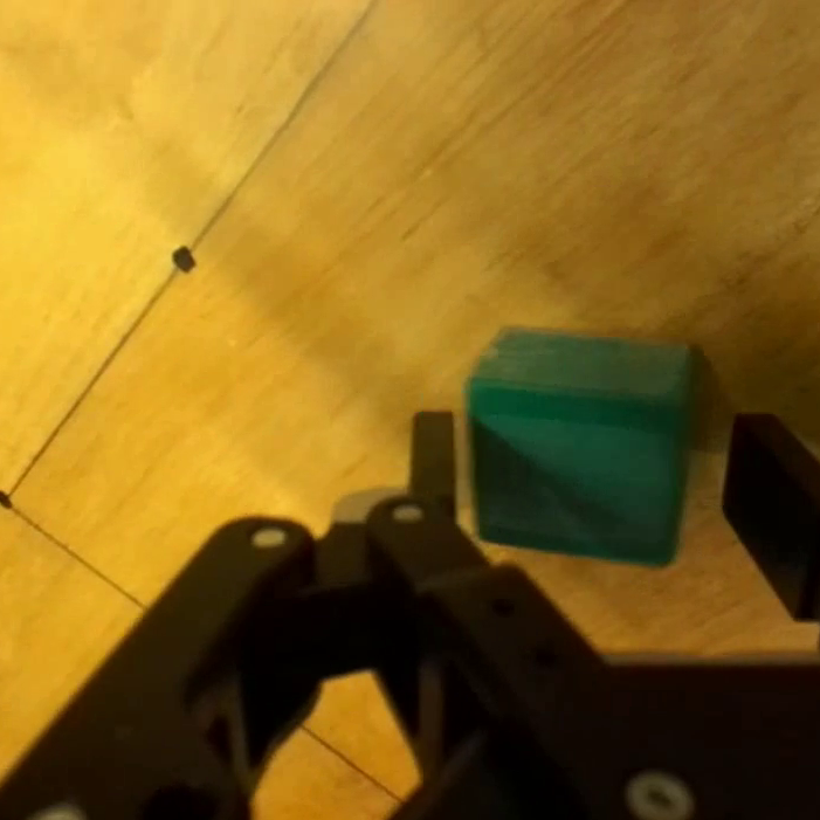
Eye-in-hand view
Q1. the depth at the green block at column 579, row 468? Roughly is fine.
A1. I'd say 16 centimeters.

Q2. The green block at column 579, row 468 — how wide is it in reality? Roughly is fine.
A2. About 4 centimeters.

